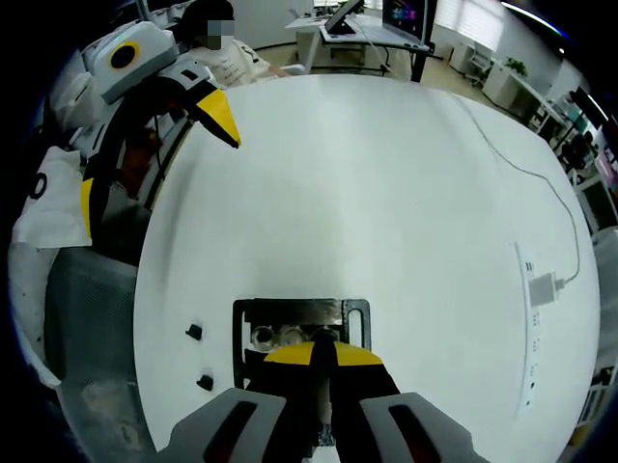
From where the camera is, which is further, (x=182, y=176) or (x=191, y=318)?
(x=182, y=176)

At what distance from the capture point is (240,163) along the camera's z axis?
26.8 cm

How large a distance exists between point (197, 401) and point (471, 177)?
0.493 m

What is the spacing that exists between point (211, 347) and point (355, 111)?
0.411 m

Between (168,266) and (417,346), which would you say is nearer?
(417,346)

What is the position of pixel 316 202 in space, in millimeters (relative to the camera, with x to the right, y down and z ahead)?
(-2, -50, 237)

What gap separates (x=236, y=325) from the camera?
0.187m

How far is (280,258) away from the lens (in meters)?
0.215

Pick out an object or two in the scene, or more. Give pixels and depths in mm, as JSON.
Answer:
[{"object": "vise", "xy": [291, 311], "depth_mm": 153}, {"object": "stoppers", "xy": [194, 331], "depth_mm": 180}]

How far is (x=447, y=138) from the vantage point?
0.912 ft

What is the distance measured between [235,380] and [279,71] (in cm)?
102.7

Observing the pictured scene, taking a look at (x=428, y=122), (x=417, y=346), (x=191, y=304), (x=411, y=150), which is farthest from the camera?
(x=428, y=122)

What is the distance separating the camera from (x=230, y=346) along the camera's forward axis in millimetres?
183

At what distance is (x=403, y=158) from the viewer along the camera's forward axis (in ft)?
0.849

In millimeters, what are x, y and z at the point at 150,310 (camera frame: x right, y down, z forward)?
(-224, 87, 197)

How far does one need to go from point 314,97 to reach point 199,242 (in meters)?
0.332

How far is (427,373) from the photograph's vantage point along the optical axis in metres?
0.163

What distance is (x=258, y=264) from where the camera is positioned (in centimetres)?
21.3
